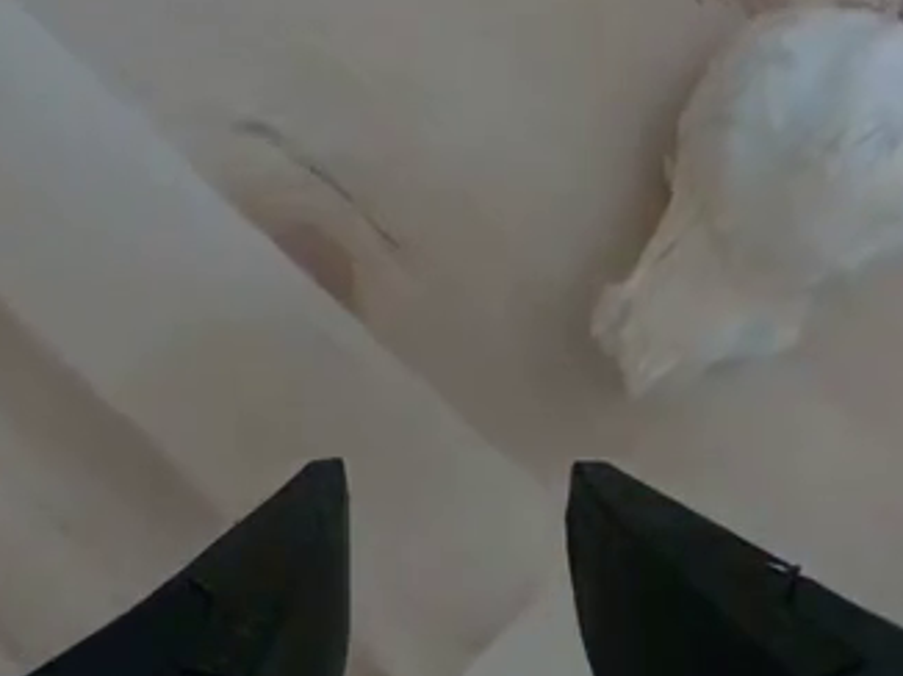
How long is the whitish garlic bulb at <812, 167>? 0.061 m.
What's the actual width across the whitish garlic bulb at <812, 167>? 0.033 m.
How far back from the lens is the whitish garlic bulb at <812, 167>? 0.131 m.
